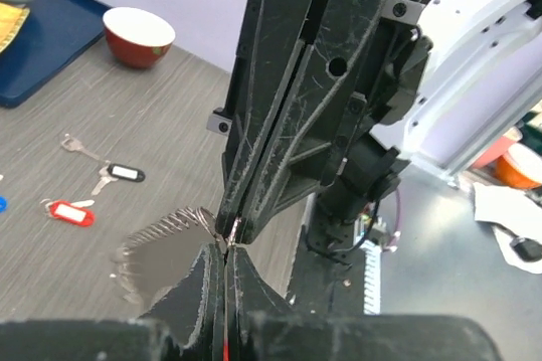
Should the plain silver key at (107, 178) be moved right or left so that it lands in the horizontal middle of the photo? right
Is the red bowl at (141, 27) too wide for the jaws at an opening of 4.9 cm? yes
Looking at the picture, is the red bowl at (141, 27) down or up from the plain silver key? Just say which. up
